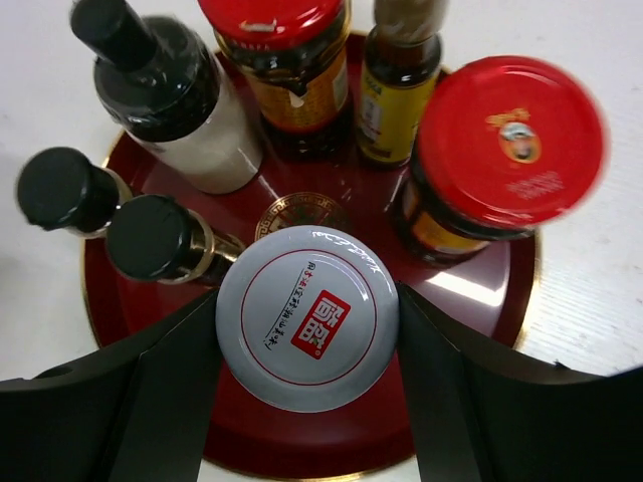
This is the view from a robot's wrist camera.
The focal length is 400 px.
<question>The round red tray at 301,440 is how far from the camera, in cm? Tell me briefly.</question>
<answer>Along the camera's viewing axis, the round red tray at 301,440 is 26 cm out.</answer>
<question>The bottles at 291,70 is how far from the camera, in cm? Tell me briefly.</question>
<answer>Along the camera's viewing axis, the bottles at 291,70 is 18 cm out.</answer>
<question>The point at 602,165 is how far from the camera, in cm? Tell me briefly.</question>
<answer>Along the camera's viewing axis, the point at 602,165 is 14 cm out.</answer>
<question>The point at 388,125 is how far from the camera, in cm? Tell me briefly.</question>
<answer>Along the camera's viewing axis, the point at 388,125 is 22 cm out.</answer>
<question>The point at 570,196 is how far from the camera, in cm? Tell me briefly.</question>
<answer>Along the camera's viewing axis, the point at 570,196 is 14 cm out.</answer>
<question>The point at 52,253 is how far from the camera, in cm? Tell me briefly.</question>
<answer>Along the camera's viewing axis, the point at 52,253 is 30 cm out.</answer>
